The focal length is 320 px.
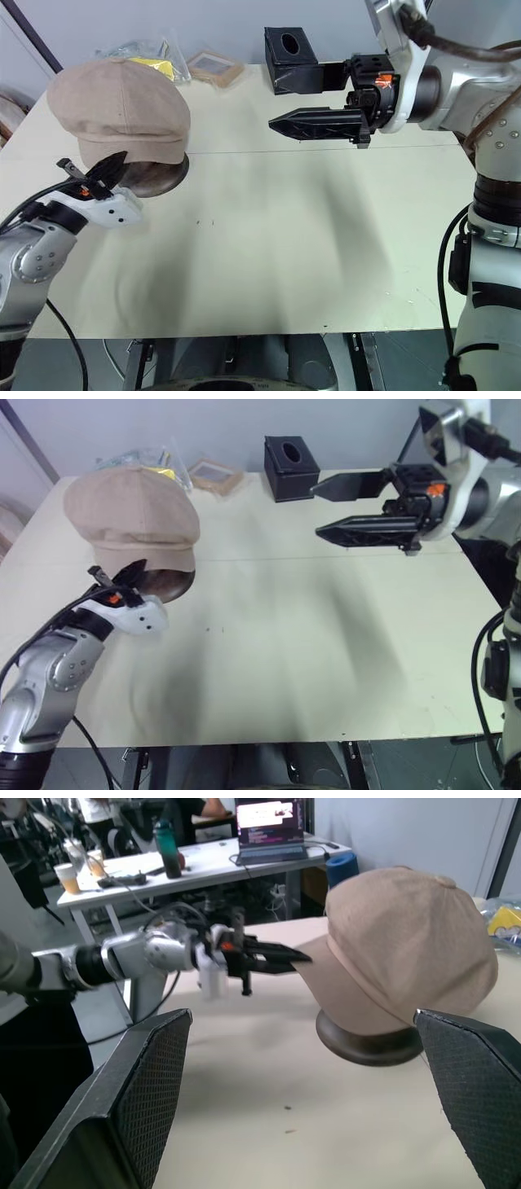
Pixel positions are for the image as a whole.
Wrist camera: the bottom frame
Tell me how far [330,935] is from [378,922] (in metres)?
0.072

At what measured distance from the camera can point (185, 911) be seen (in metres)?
0.441

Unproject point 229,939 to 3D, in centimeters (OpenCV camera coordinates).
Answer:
(-3.5, -6.7, 40.3)

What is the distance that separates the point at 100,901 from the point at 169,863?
28.5cm

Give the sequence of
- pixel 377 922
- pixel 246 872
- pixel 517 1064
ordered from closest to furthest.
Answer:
1. pixel 517 1064
2. pixel 377 922
3. pixel 246 872

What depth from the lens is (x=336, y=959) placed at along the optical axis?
1.307ft

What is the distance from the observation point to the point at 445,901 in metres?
0.336

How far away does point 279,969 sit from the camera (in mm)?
424

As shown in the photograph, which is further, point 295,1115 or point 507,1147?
point 295,1115

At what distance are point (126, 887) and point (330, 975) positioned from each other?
105.3 cm

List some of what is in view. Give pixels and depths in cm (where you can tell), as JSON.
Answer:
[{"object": "bottle", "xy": [166, 848], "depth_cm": 115.0}, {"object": "laptop", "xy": [268, 827]}]

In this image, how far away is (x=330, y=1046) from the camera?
43.4 centimetres

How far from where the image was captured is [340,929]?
0.358 meters

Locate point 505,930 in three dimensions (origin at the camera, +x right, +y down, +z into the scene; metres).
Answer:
(0.442, -0.111, 0.563)

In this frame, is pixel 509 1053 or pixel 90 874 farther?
pixel 90 874

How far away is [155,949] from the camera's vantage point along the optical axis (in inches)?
16.56

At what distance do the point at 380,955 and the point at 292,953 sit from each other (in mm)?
114

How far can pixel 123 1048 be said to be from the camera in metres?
0.071
